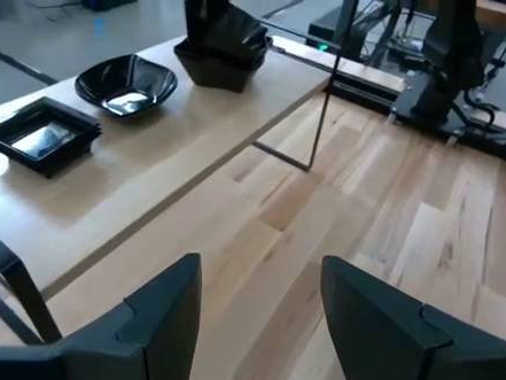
How far is the glossy black dish located at x=129, y=84 in front of your fingers, counting only the gripper's forward direction?
281 millimeters forward.
How far should the hand move laterally to line up with the glossy black dish located at x=129, y=84?
About 113 millimeters left.
